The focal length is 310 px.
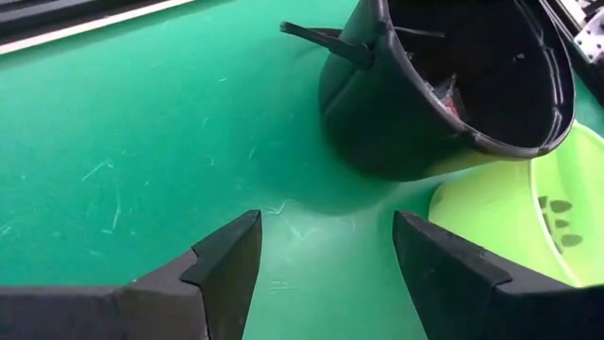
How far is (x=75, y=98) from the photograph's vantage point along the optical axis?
22.5 centimetres

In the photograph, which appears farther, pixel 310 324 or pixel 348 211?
pixel 348 211

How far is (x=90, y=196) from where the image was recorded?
0.211 meters

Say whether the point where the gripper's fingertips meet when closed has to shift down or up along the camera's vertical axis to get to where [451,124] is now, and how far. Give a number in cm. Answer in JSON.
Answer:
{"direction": "up", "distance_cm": 4.6}

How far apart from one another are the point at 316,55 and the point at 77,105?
8.57 inches

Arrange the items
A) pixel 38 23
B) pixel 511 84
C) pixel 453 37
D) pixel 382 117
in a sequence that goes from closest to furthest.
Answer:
pixel 382 117, pixel 38 23, pixel 511 84, pixel 453 37

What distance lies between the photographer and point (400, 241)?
10.0 cm

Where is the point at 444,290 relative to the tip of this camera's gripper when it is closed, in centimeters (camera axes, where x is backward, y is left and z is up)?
(3.4, -2.5, -1.0)

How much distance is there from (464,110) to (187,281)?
0.309m

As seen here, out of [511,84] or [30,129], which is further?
[511,84]

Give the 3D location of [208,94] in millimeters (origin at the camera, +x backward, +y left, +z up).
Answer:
(-264, 83, 68)

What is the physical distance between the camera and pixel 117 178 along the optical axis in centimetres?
22.0

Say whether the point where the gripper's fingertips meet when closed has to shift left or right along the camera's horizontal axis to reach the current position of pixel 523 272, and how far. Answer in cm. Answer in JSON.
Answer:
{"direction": "right", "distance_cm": 3.6}

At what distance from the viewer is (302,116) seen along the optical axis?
294 millimetres

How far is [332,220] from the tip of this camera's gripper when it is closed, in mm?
168

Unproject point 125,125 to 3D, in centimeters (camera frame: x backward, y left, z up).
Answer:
(-23.2, 13.7, 3.7)

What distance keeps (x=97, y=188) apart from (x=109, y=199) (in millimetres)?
12

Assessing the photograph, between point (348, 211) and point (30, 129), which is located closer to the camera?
point (30, 129)

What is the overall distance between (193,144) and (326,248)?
0.141 m

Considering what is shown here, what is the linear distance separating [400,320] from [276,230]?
13.8cm

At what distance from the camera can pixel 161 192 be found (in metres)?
0.229

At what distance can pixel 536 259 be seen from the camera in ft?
0.681

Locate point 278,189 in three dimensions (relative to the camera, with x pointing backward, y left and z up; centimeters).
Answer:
(-26.4, 2.2, -1.4)

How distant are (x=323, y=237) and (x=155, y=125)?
0.544ft

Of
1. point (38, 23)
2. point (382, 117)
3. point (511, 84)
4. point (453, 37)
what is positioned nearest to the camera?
point (382, 117)

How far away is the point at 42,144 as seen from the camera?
21.0cm

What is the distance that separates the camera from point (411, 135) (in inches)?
7.73
